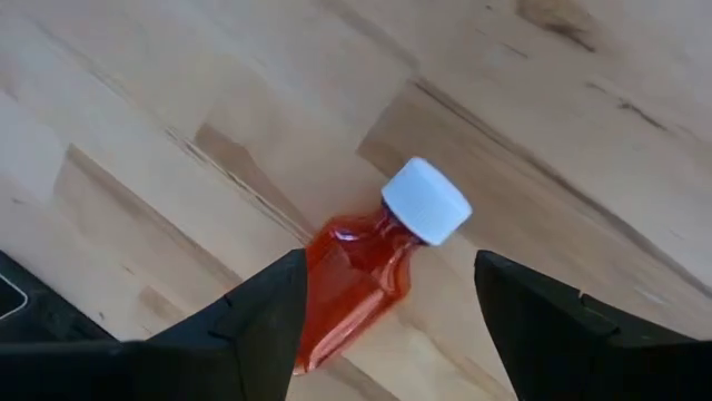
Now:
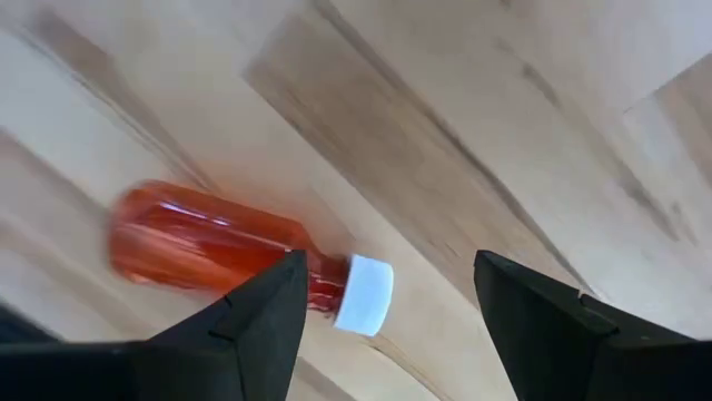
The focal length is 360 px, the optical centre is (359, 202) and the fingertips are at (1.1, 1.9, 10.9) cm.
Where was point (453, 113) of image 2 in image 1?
[553, 153]
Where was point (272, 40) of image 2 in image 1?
[379, 120]
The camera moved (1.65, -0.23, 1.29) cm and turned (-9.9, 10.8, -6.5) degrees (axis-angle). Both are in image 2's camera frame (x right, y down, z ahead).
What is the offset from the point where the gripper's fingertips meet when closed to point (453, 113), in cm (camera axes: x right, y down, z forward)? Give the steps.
Same point in image 1: (553, 153)
Lens distortion: small
With the camera's turn undone = (553, 153) rotated by (9.9, -10.8, 6.5) degrees = (485, 112)
Disparity in x = 485 - 453 = 32 px
Pixels from centre = 485 - 359 = 126 px
Depth = (focal length * move right - pixels from centre * move ahead) / disparity = (360 * 1.65 - 126 * 1.29) / 32 = (594 - 162.54) / 32 = 431.46 / 32 = 13.5 cm
Right of the camera = (x - centre x) * depth / focal length = (453 - 359) * 13.5 / 360 = 3.5 cm
Down from the camera = (y - centre y) * depth / focal length = (113 - 202) * 13.5 / 360 = -3.3 cm
Offset = (right, down, depth) - fingertips = (3.5, -3.3, 13.5) - (1.1, 1.9, 10.9) = (2.4, -5.2, 2.6) cm
If I closed now, would that point be between the fingertips? no
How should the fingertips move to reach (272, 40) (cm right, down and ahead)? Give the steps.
Same point in image 1: (379, 120)
Lens distortion: small
With the camera's turn undone = (379, 120) rotated by (9.9, -10.8, 6.5) degrees = (323, 50)
Disparity in x = 323 - 272 = 51 px
Pixels from centre = 323 - 359 = -36 px
Depth = (focal length * move right - pixels from centre * move ahead) / disparity = (360 * 1.65 - (-36) * 1.29) / 51 = (594 - (-46.44)) / 51 = 640.44 / 51 = 12.6 cm
Right of the camera = (x - centre x) * depth / focal length = (272 - 359) * 12.6 / 360 = -3.0 cm
Down from the camera = (y - centre y) * depth / focal length = (40 - 202) * 12.6 / 360 = -5.7 cm
Offset = (right, down, depth) - fingertips = (-3.0, -5.7, 12.6) - (1.1, 1.9, 10.9) = (-4.1, -7.6, 1.7) cm
If I closed now, would that point be between the fingertips? no
